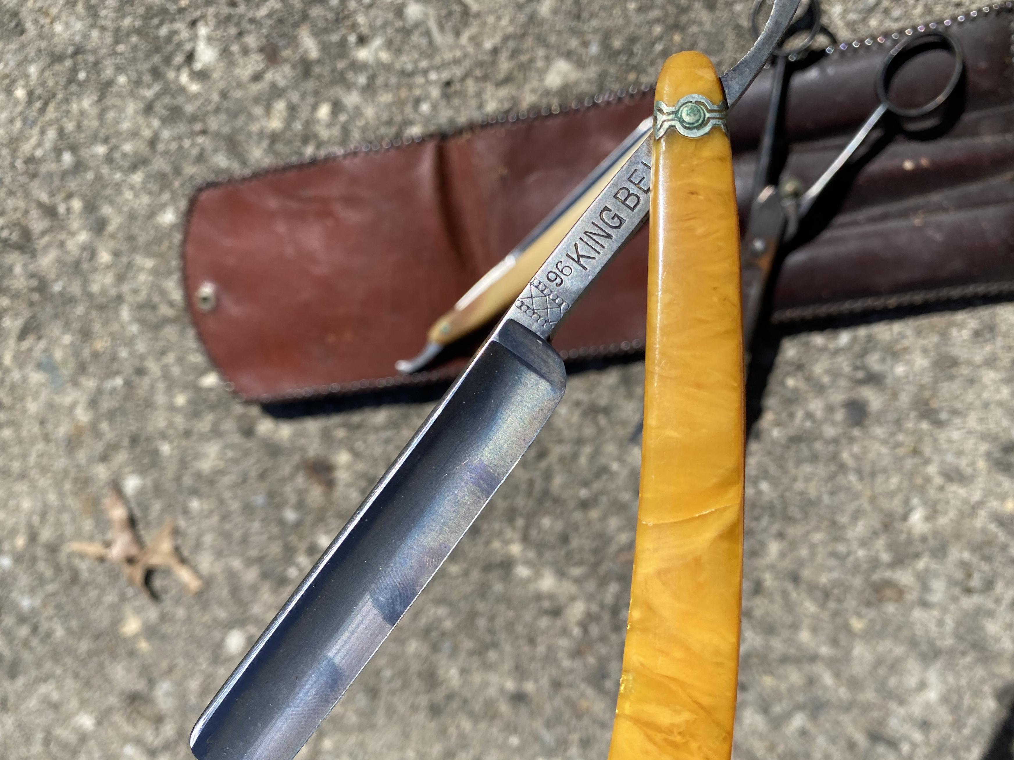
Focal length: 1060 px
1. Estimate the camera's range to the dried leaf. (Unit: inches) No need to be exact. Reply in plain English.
Close to 19 in.
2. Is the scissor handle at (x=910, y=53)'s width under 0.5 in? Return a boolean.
false
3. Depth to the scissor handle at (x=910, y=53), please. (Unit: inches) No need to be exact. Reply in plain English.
Its depth is about 16 in.
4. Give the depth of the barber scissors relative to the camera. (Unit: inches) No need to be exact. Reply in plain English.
About 16 in from the camera.
